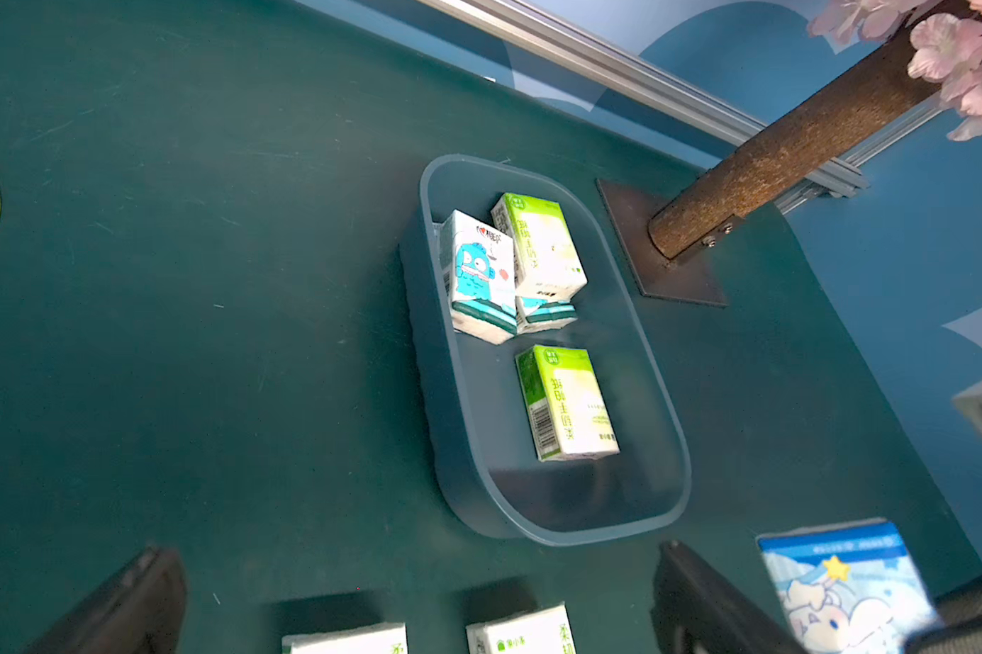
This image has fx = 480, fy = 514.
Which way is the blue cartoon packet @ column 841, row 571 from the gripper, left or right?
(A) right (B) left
(A)
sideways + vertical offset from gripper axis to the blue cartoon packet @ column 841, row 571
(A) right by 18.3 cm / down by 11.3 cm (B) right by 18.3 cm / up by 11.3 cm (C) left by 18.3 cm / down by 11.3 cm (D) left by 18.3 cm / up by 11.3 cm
(A)
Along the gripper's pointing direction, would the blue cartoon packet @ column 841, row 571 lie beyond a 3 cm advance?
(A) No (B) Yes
(B)
